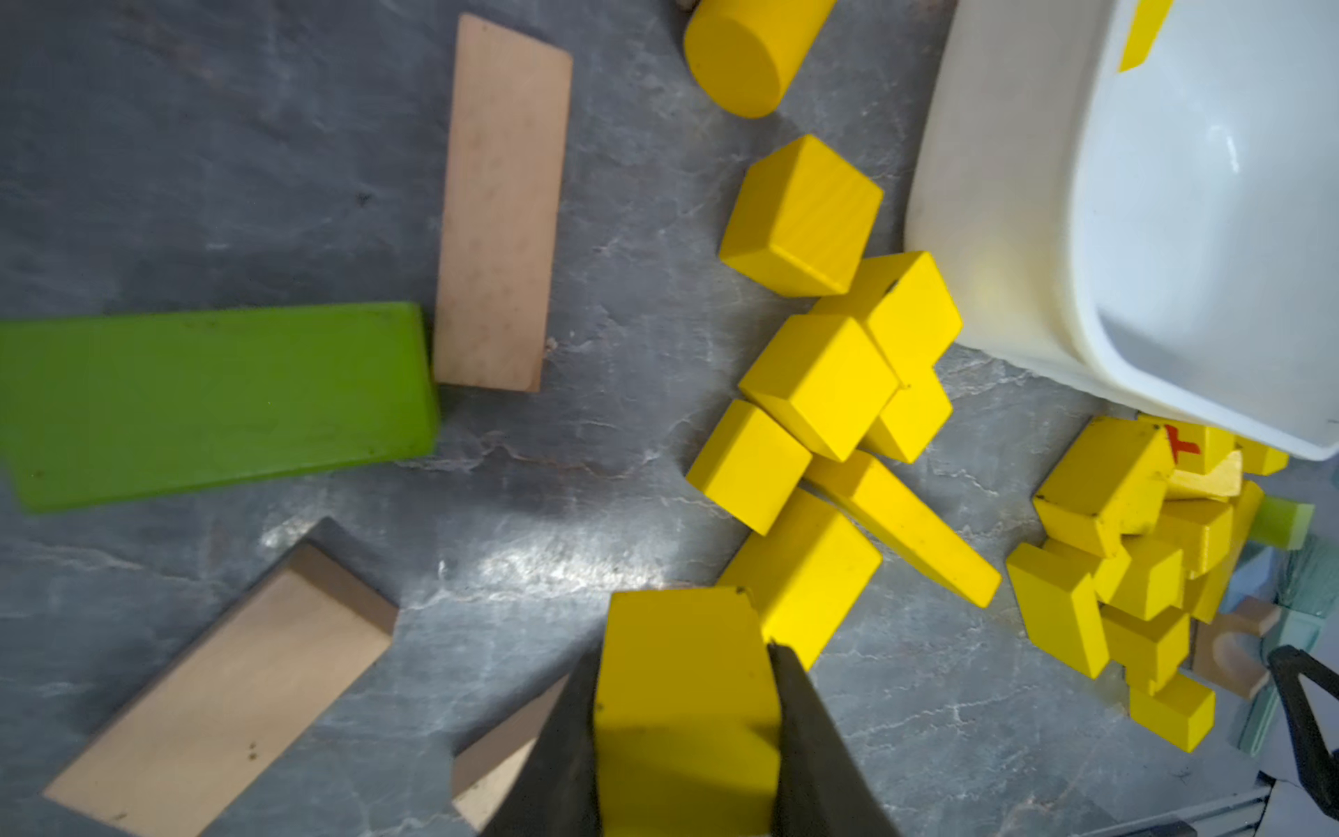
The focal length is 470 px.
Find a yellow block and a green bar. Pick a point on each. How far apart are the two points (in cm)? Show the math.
Yellow block: pixel (685, 717), depth: about 6.8 cm
Green bar: pixel (209, 405), depth: about 8.2 cm
Offset in the image plane: about 9.3 cm
Depth offset = 8.2 - 6.8 = 1.4 cm
Total distance = sqrt(offset in the image plane^2 + depth offset^2) = sqrt(9.3^2 + 1.4^2) = 9.4 cm
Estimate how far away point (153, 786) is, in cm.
10.1
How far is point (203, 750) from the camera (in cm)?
10.4
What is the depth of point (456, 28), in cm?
11.2
